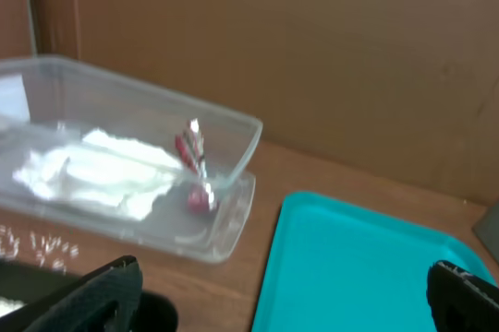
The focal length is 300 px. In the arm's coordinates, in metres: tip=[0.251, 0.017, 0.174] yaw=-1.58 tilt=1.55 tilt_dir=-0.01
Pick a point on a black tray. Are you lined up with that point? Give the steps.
Black tray: pixel (21, 282)
Spot straight below the gripper: below the picture
Error right in the picture ≈ -0.159 m
Error up in the picture ≈ 0.088 m
Picture right, in the arm's axes = (cos(yaw), sin(yaw)) = (cos(-1.58), sin(-1.58)) = (-0.009, -1.000)
Picture up, in the arm's axes = (-sin(yaw), cos(yaw)) = (1.000, -0.009)
Move = error right × picture right + error up × picture up = -0.159 × (-0.009, -1.000) + 0.088 × (1.000, -0.009) = (0.089, 0.158) m
Goal = tip + move = (0.251, 0.017) + (0.089, 0.158) = (0.340, 0.175) m
Distance to move = √(0.089² + 0.158²) = 0.181 m
Lined up (within 0.02 m)? 0.181 ≥ 0.02, so no
